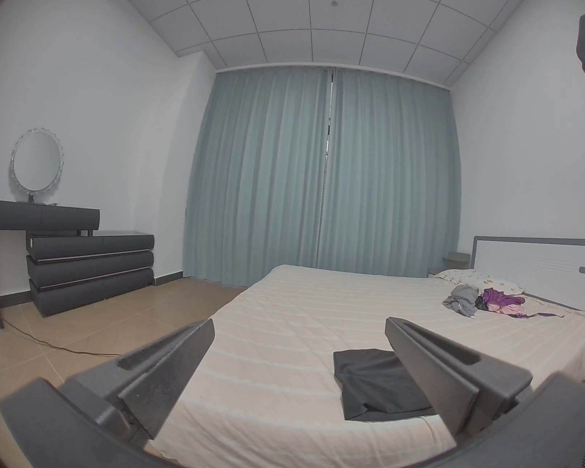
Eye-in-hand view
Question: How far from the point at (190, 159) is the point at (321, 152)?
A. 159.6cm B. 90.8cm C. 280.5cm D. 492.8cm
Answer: A

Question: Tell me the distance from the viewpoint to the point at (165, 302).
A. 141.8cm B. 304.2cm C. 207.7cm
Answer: A

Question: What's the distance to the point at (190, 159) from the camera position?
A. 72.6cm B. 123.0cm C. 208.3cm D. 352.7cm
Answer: C

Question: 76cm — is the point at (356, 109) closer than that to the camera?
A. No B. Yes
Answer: A

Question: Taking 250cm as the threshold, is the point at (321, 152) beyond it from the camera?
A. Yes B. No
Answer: B

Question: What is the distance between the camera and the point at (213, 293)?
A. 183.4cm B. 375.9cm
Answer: A

